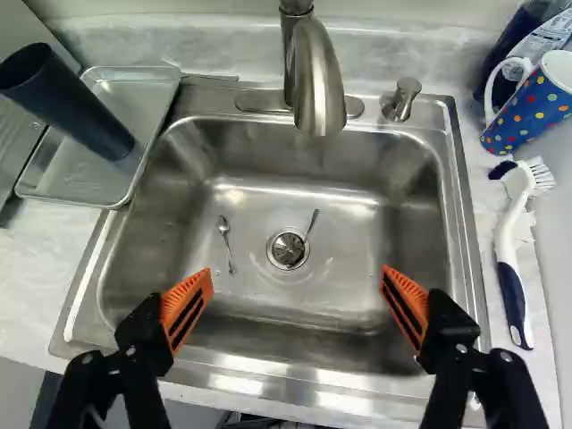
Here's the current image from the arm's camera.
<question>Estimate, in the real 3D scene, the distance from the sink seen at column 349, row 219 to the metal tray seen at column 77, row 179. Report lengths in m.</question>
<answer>Close to 0.576 m.</answer>
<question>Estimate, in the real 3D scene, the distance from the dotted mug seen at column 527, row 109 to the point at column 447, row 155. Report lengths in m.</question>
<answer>Close to 0.114 m.</answer>
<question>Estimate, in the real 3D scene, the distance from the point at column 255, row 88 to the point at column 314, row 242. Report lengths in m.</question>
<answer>Close to 0.371 m.</answer>
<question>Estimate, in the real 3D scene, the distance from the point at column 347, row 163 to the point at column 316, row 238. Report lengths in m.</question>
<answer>Close to 0.195 m.</answer>
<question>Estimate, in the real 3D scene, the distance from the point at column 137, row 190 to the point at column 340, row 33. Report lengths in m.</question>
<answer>Close to 0.455 m.</answer>
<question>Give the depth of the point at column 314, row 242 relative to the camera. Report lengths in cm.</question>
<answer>Its depth is about 54.3 cm.</answer>
